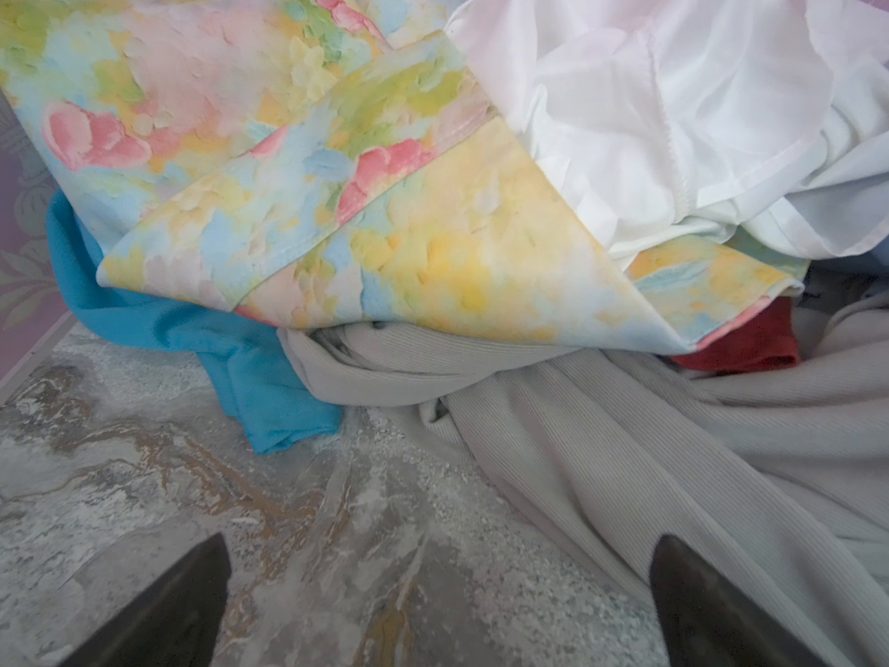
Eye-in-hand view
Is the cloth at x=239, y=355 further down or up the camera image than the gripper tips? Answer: up
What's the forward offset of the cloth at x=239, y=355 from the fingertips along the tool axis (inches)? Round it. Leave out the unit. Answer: 4
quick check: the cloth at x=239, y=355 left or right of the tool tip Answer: left
